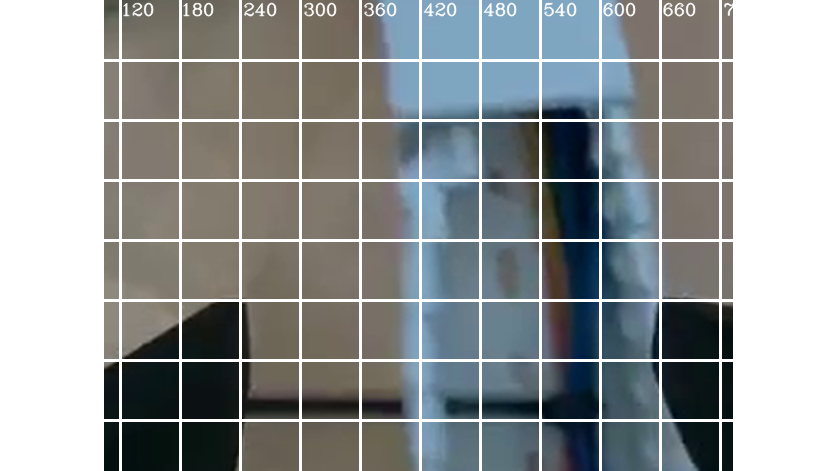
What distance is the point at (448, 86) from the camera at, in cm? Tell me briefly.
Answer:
Approximately 16.4 cm.
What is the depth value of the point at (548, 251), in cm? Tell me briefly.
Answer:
Close to 20.6 cm.
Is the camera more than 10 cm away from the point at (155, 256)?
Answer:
yes
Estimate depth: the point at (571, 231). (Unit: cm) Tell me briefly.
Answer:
20.7 cm from the camera.
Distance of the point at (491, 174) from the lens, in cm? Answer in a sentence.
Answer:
The camera is 21.3 cm from the point at (491, 174).
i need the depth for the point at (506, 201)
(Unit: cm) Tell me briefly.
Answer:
Roughly 21.0 cm from the viewpoint.
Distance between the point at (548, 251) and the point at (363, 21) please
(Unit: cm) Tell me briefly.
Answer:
roughly 8.4 cm
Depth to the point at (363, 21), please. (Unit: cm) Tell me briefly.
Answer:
22.8 cm or so.
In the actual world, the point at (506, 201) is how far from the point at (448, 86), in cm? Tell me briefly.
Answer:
5.3 cm or so.
